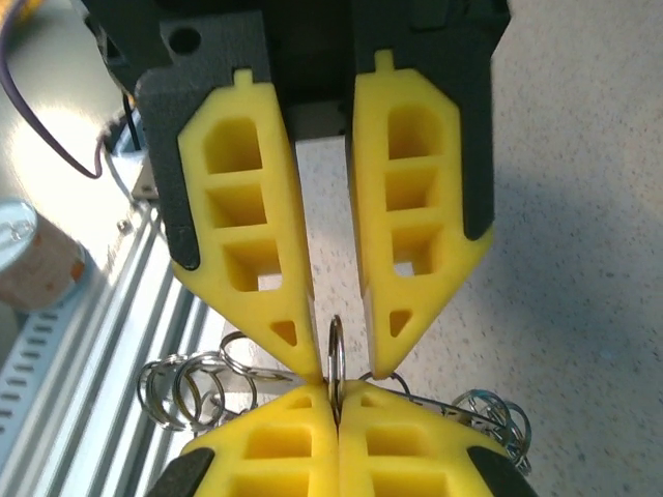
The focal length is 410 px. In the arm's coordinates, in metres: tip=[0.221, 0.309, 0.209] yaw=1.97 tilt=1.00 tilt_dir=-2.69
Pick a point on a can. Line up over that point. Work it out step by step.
Can: at (42, 263)
Going straight down, the gripper lands at: (363, 462)
Gap right in the image ≈ -0.241 m
Gap up in the image ≈ 0.135 m
Image right, in the arm's axes = (cos(yaw), sin(yaw)) = (cos(1.97), sin(1.97)) = (-0.389, 0.921)
Image up, in the arm's axes = (-sin(yaw), cos(yaw)) = (-0.921, -0.389)
Move = gap right · image right + gap up · image up = -0.241 · (-0.389, 0.921) + 0.135 · (-0.921, -0.389) = (-0.031, -0.274) m
New position = tip + move = (0.221, 0.309) + (-0.031, -0.274) = (0.190, 0.035) m
Distance to move = √((-0.031)² + (-0.274)²) = 0.276 m
Lined up before the move (within 0.02 m)? 0.276 ≥ 0.02, so no
